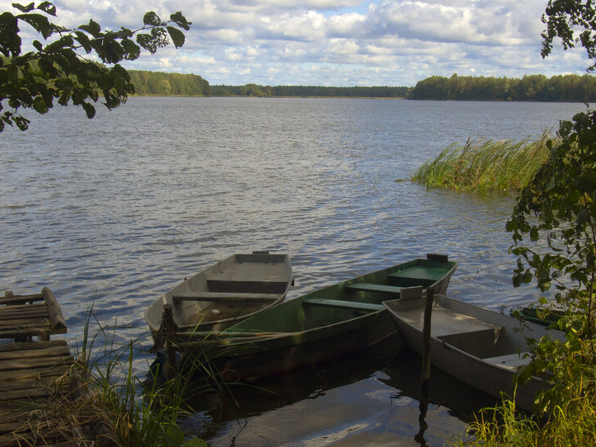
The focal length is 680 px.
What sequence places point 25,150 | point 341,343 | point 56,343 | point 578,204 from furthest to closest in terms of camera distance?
1. point 25,150
2. point 341,343
3. point 56,343
4. point 578,204

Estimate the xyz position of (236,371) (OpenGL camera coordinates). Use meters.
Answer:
(-0.89, -2.15, -10.02)

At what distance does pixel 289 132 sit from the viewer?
76267 mm

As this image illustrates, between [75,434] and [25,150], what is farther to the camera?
[25,150]

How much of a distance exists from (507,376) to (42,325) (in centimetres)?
654

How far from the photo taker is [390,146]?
56.2 m

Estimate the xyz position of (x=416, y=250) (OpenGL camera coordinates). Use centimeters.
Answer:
(339, -76, -1918)

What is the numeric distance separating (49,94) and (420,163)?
38182 mm

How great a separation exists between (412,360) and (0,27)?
8.96 meters

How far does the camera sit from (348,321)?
36.0ft

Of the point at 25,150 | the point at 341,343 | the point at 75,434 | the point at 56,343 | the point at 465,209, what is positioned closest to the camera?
the point at 75,434

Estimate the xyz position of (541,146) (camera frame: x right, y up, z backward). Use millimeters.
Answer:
(9595, 3040, -26070)

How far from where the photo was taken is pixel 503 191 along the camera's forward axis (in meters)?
27.1

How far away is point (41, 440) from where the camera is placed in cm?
645

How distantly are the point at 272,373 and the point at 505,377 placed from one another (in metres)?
3.45

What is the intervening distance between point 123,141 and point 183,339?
50993 millimetres

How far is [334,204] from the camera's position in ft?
88.0

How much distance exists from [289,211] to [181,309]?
13.8 meters

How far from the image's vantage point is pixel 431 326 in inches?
429

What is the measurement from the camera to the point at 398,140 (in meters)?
63.6

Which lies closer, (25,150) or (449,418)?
(449,418)

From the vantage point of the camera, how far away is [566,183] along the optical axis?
5.53 metres

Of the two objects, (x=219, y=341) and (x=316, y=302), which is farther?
(x=316, y=302)
